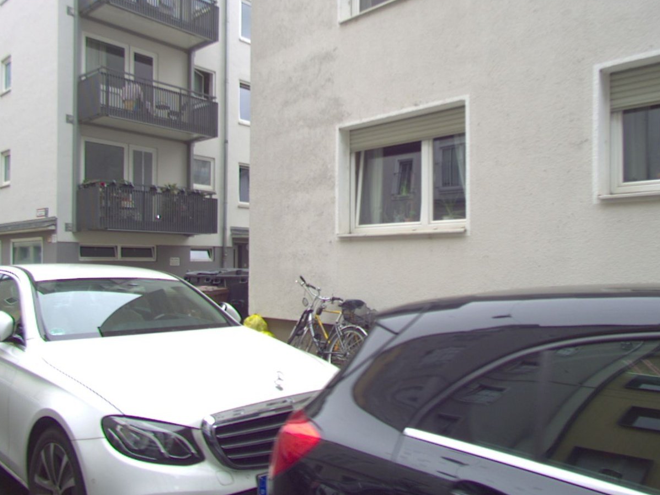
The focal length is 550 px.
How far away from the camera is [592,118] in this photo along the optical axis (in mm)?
5060

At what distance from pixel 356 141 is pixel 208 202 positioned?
9334 mm

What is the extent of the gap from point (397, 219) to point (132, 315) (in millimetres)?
3590

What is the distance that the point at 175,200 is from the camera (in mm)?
16399

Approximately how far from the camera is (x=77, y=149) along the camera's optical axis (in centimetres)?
1450

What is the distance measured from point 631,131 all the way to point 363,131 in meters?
3.26

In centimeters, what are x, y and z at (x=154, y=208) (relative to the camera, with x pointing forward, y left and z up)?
(1640, 515, 110)

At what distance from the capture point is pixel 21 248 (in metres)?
16.5

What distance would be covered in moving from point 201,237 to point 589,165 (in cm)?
1395

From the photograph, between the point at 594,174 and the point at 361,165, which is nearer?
the point at 594,174

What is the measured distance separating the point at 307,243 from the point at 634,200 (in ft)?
14.0

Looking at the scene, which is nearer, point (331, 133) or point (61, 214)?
point (331, 133)

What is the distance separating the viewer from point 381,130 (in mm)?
7146

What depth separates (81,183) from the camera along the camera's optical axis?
14849 millimetres

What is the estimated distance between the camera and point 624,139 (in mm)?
5132

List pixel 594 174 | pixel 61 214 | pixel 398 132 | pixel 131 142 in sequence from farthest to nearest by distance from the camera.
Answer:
pixel 131 142, pixel 61 214, pixel 398 132, pixel 594 174

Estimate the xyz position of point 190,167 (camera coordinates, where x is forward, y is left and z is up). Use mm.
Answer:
(16975, 4265, 2374)

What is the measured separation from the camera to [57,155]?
14385mm

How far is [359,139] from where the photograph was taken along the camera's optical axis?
24.3 feet

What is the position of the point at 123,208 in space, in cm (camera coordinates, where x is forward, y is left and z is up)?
(1416, 522, 95)

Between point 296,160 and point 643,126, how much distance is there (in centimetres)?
448

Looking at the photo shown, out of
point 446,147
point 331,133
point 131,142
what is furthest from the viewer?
point 131,142

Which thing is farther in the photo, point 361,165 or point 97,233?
point 97,233
